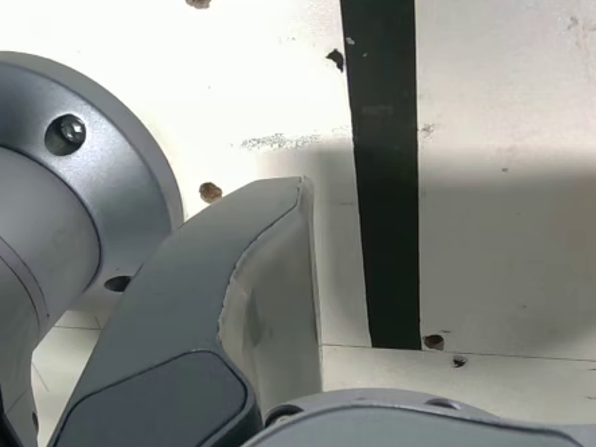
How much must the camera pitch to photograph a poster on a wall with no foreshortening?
Roughly 54 degrees
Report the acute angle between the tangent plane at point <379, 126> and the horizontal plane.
Roughly 0 degrees
